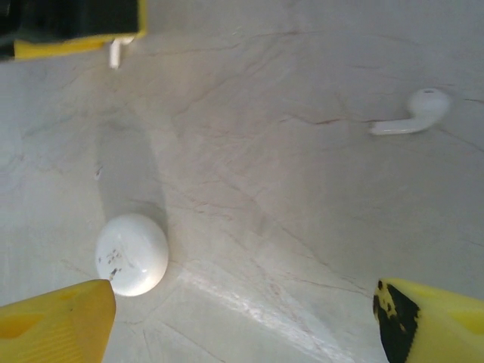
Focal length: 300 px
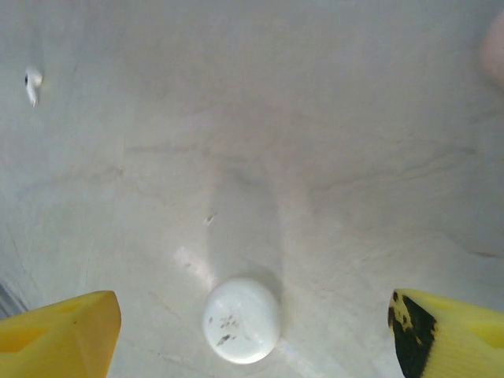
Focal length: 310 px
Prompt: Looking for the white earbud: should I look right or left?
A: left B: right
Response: A

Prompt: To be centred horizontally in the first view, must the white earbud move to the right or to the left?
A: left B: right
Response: A

